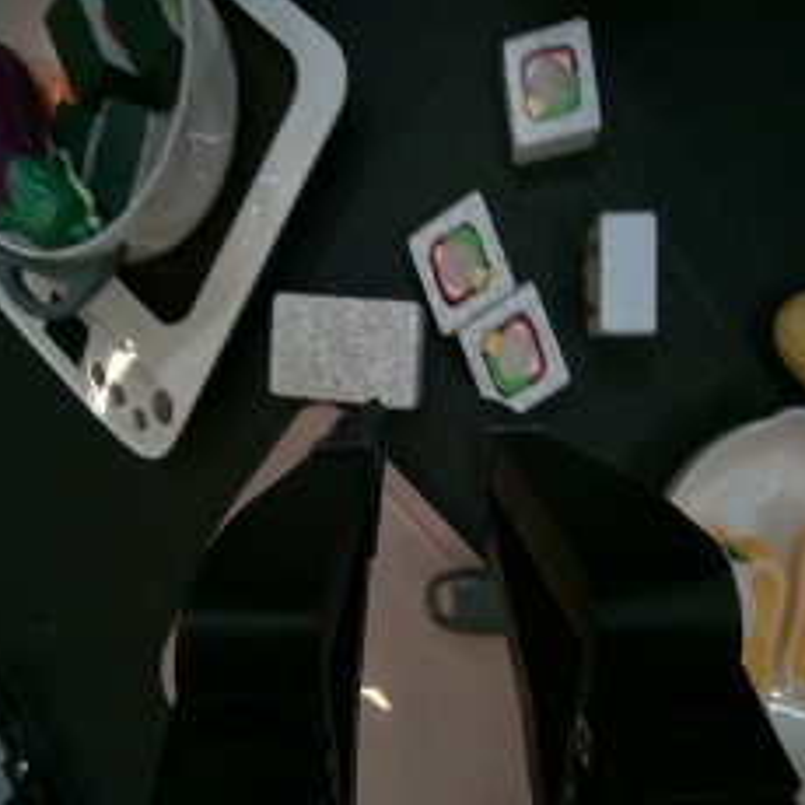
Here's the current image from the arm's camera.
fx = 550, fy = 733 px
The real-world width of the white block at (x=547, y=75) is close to 3.9 centimeters.
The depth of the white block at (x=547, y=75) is 24.1 centimeters.
